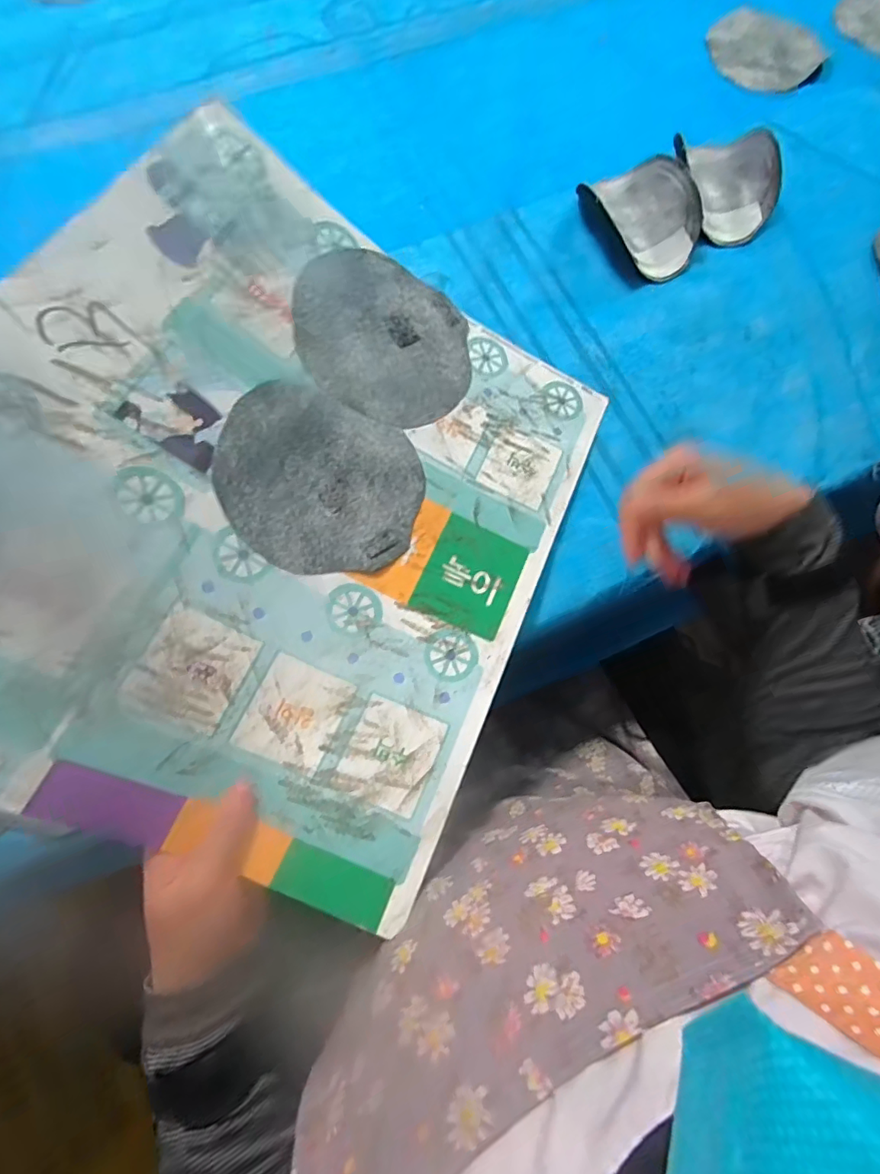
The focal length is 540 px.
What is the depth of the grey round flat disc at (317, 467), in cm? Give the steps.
Edge pixels: (211, 477), (425, 477)
Physical size: about 16.0 cm
Apparent size = 425 - 211 = 214 px
Distance = focal length * physical size / apparent size = 540 * 16.0 / 214 = 40.4 cm
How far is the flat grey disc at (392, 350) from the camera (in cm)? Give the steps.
Edge pixels: (381, 253), (382, 423)
Physical size: about 14.2 cm
Apparent size = sqrt((382 - 381)^2 + (423 - 253)^2) = 170 px
Distance = focal length * physical size / apparent size = 540 * 14.2 / 170 = 45.1 cm
